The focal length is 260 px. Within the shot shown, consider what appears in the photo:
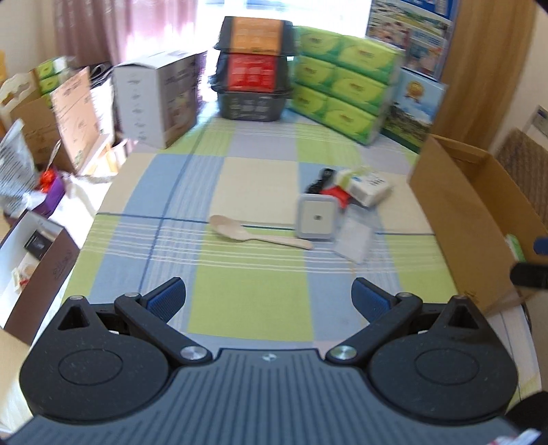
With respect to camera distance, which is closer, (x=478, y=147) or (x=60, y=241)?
(x=60, y=241)

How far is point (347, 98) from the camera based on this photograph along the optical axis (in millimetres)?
534

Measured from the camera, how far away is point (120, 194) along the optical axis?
39.5 centimetres

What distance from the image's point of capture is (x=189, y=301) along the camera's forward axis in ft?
0.95

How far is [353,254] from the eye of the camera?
1.195ft

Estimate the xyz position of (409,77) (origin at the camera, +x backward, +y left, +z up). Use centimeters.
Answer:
(-49.4, -35.0, 34.9)

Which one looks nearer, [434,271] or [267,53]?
[434,271]

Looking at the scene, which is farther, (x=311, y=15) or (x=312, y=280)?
(x=311, y=15)

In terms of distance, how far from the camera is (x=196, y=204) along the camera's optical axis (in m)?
0.40

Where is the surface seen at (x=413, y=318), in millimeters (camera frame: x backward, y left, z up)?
(-78, -53, -37)

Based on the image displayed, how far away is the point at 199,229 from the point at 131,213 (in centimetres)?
12.2

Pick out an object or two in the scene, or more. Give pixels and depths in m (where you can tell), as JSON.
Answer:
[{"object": "wooden spoon", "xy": [229, 228], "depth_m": 0.369}, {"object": "checked tablecloth", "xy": [250, 291], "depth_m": 0.310}, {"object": "clear plastic case", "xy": [355, 238]}]

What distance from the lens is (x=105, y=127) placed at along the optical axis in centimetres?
118.9

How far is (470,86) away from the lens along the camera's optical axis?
579 mm

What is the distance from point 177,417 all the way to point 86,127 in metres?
1.35

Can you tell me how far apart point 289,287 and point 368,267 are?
125mm

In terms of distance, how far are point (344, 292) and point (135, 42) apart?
159.3 cm

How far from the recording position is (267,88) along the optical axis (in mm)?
523
